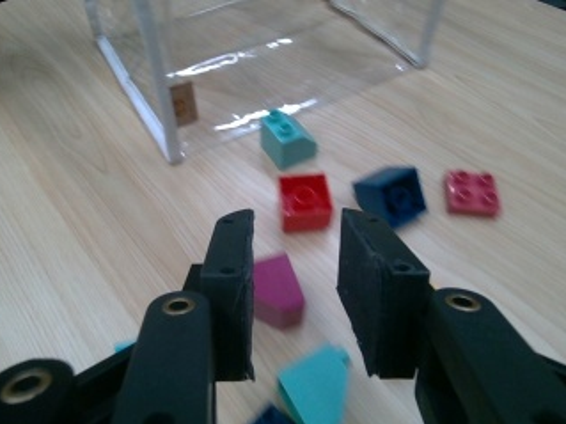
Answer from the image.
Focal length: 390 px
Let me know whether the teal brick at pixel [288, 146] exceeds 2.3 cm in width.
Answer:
yes
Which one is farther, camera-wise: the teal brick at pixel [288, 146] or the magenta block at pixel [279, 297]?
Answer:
the teal brick
